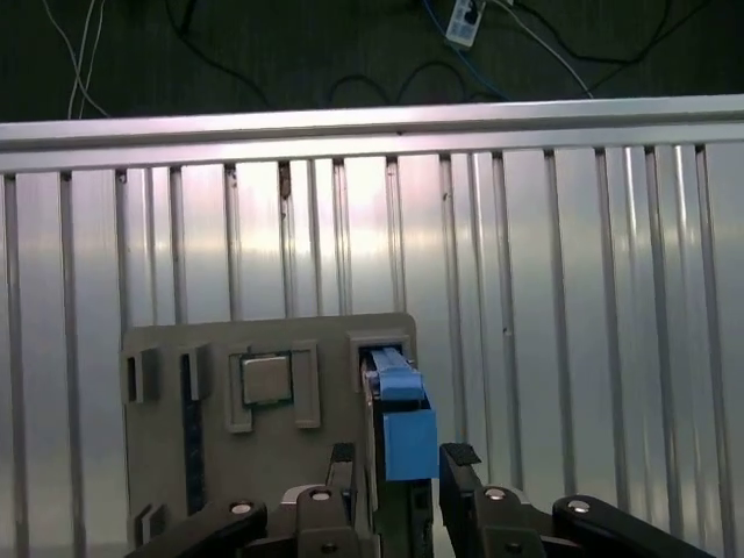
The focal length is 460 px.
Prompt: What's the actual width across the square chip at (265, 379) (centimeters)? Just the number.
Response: 3.2

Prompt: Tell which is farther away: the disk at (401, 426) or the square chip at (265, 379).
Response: square chip

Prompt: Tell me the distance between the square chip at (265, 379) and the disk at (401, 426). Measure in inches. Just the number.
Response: 6.4

